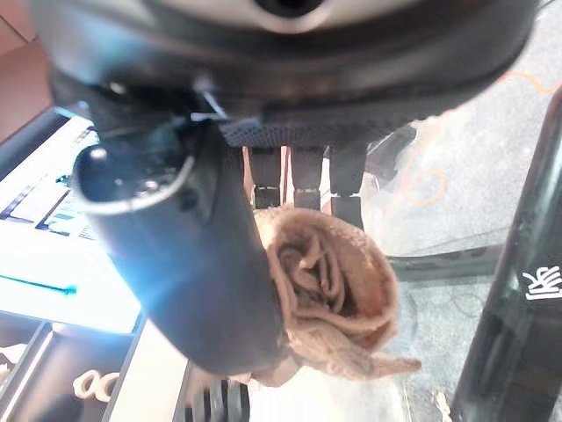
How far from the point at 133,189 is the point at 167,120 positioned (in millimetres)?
14

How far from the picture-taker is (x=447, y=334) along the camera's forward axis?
0.64m

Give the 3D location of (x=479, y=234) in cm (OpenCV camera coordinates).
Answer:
(47.9, 3.3, 63.5)

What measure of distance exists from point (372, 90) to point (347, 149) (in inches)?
1.94

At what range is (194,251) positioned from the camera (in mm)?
56

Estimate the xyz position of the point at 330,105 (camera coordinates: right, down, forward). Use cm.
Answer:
(1.0, -2.2, 5.1)

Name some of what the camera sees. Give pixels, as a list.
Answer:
- cloth (329, 290)

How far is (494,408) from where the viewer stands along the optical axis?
0.21 m

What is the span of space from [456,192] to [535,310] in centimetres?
61.0

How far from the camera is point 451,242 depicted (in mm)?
691

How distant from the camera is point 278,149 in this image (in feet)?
0.39

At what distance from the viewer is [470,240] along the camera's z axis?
652 millimetres

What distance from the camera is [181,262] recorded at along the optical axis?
57mm

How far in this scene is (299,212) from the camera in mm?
85

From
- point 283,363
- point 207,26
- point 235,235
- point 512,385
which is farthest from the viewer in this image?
point 512,385

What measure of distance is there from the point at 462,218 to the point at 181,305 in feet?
2.61

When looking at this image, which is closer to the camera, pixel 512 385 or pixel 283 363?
pixel 283 363

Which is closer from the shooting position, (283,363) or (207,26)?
(207,26)
